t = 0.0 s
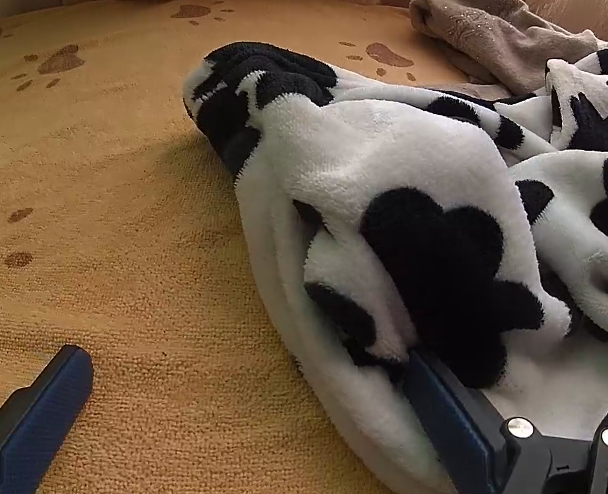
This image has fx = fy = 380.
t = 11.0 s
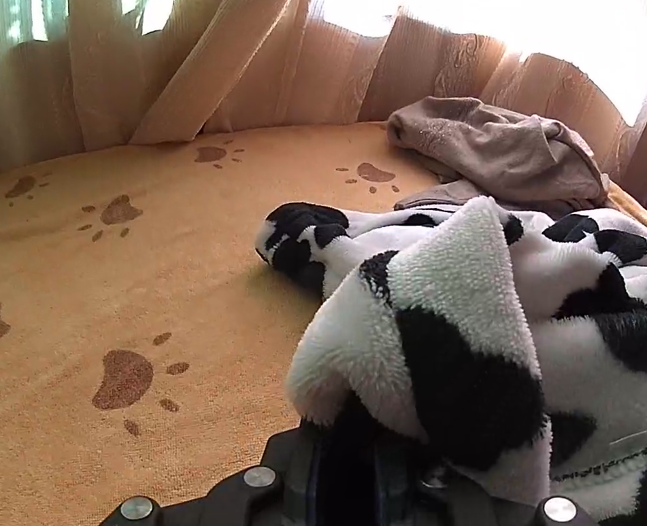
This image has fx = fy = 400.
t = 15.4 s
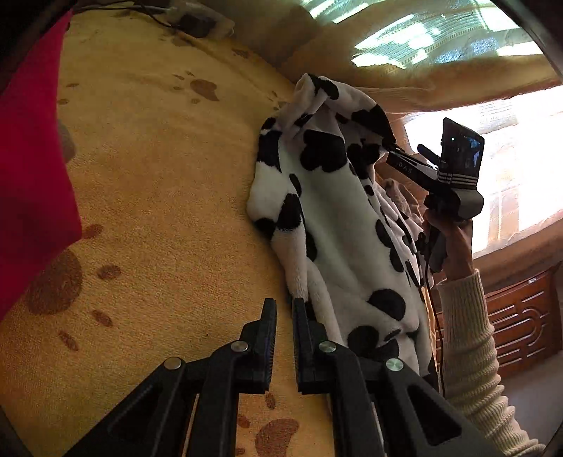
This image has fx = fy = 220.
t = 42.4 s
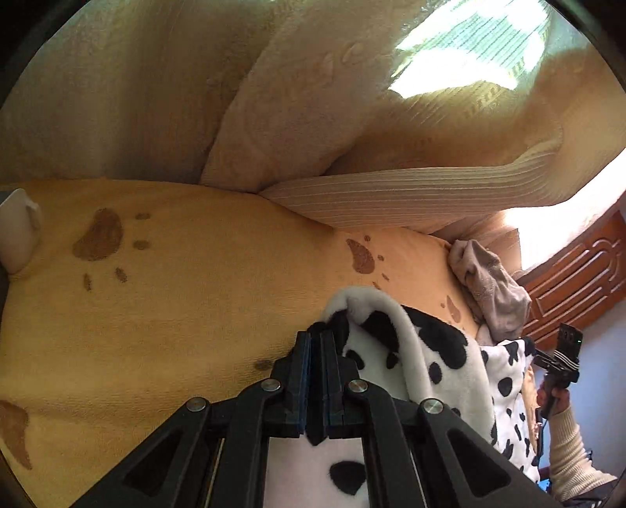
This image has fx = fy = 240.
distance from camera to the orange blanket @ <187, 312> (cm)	12
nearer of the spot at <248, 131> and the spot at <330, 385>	spot at <330, 385>
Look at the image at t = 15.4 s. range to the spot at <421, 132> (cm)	40
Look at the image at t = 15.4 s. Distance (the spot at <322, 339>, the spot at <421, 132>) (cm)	55
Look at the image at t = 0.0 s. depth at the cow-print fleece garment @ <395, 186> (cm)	10
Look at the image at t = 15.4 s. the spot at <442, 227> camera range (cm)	22
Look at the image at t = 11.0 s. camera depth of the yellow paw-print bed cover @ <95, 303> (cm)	25
